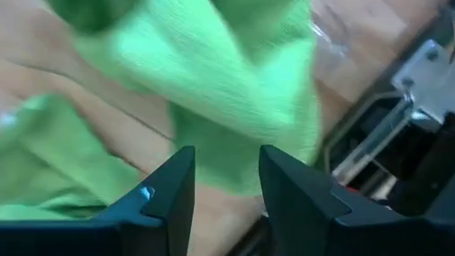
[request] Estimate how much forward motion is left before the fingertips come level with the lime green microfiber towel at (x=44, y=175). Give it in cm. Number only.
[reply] 14.2
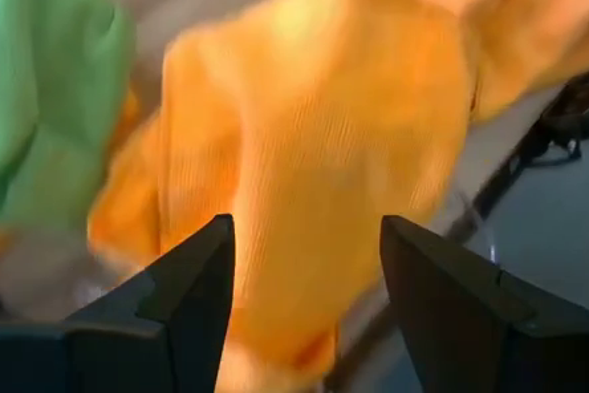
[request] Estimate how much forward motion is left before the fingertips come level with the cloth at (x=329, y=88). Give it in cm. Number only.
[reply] 11.2
